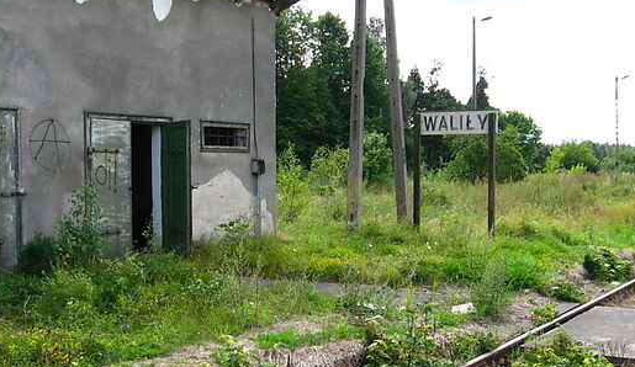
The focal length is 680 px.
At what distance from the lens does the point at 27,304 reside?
8.28 meters

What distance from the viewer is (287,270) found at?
11.5 m

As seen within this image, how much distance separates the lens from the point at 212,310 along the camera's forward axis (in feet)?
26.7

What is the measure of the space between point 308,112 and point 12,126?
39.6 metres

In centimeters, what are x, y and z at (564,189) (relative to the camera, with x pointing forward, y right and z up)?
(2527, 916, -21)

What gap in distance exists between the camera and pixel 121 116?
12106mm

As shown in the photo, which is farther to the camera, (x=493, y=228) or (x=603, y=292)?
(x=493, y=228)

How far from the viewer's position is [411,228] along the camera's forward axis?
15.2 meters

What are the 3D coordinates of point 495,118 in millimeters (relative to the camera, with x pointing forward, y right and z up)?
(14101, 3675, 1339)

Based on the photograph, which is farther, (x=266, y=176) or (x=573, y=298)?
(x=266, y=176)

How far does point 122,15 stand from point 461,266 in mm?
7446

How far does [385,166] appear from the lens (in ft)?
126

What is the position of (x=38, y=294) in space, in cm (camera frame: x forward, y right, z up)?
(875, -363, -145)

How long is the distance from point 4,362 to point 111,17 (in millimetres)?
7489

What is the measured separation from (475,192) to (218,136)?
1237 cm

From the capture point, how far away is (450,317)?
8.70 metres

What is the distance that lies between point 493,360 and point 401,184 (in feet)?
29.7

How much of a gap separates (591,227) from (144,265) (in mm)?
12404

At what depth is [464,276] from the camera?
11280 mm

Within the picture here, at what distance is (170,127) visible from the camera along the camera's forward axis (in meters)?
12.5

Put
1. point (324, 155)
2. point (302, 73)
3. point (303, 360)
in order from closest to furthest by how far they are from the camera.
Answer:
1. point (303, 360)
2. point (324, 155)
3. point (302, 73)

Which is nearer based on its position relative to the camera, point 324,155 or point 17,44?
point 17,44

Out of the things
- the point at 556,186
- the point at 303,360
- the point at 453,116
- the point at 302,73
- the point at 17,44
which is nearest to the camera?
the point at 303,360
